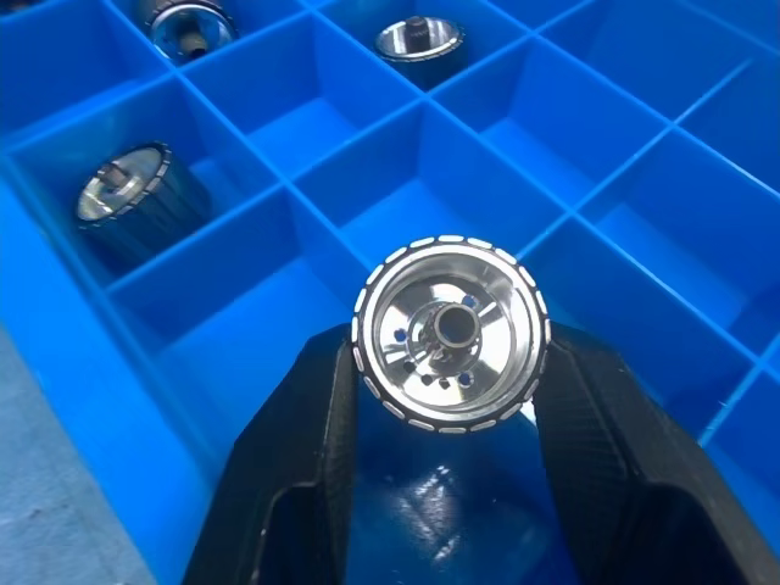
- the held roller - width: 3.8 cm.
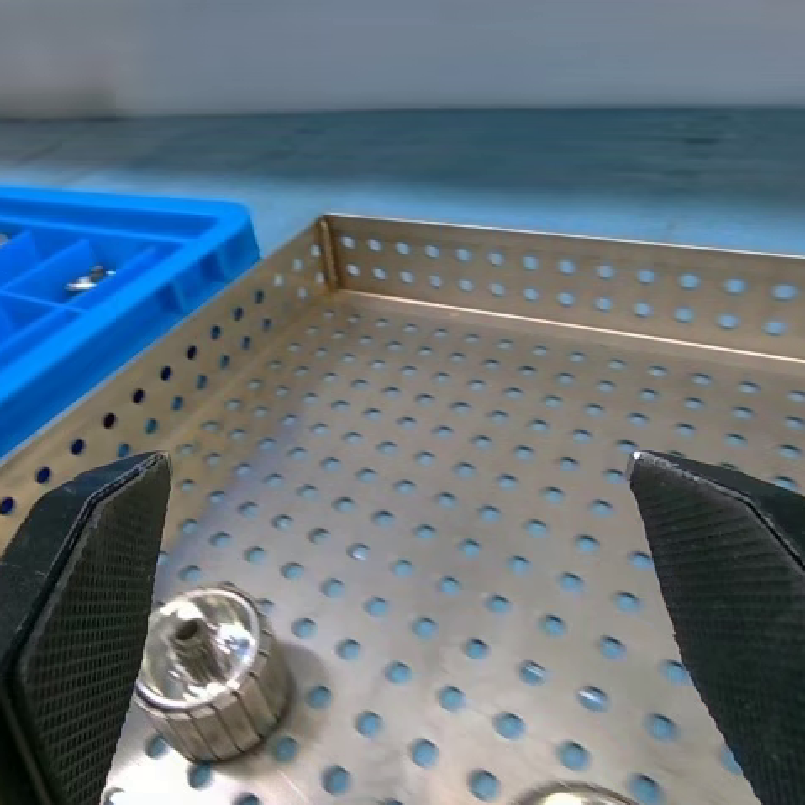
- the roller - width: 3.4 cm.
